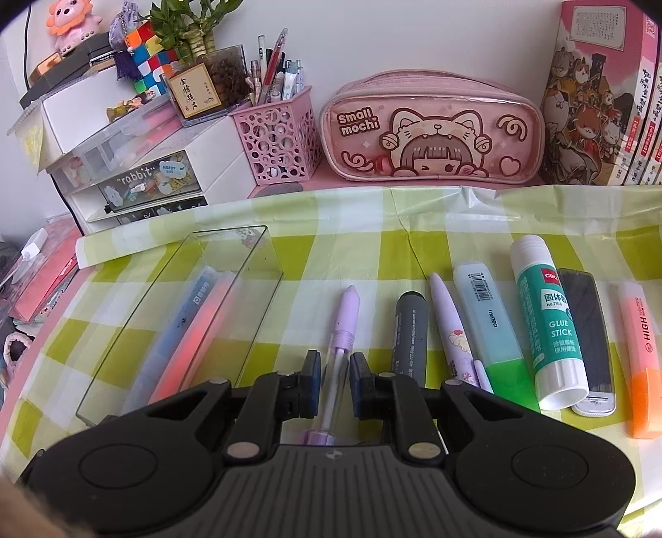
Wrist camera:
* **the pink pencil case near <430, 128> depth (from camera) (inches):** 10
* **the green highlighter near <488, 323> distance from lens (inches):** 6
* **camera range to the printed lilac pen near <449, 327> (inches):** 6
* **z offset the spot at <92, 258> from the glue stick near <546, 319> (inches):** 6
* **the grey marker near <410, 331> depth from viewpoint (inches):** 6
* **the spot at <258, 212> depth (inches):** 10
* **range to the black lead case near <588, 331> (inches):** 6
